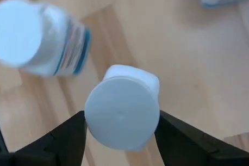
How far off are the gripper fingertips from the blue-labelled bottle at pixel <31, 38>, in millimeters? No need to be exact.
Approx. 71 millimetres

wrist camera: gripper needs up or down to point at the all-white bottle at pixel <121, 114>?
Up

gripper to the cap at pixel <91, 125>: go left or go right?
Left

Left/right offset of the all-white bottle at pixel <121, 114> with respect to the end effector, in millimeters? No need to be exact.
Left 2 millimetres

